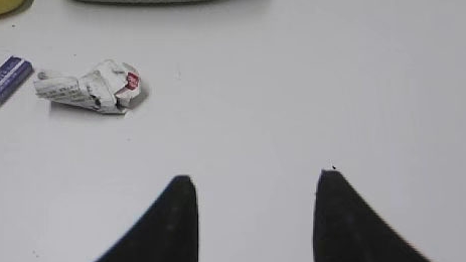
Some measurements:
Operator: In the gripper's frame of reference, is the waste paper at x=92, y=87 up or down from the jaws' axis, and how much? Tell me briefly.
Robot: You'd move 3.1 in down.
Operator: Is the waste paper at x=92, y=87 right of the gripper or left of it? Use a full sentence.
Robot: In the photo, the waste paper at x=92, y=87 is found to the left of the gripper.
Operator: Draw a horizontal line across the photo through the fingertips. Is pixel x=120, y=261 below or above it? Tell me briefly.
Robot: Pixel x=120, y=261 appears below the fingertips in the photo.
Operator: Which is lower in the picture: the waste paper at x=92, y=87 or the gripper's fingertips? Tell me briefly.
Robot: The gripper's fingertips are lower in the picture.
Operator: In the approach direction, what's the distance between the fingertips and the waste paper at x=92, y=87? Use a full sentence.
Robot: Projected onto the approach axis, the distance from the fingertips to the waste paper at x=92, y=87 comes to 11.0 in.
